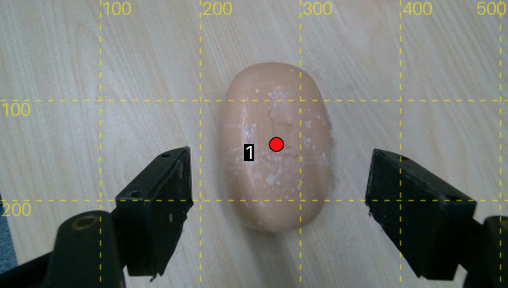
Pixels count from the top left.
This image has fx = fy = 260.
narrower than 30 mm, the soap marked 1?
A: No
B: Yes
A

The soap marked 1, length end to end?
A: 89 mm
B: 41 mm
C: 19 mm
A

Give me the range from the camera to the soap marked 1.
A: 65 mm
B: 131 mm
B

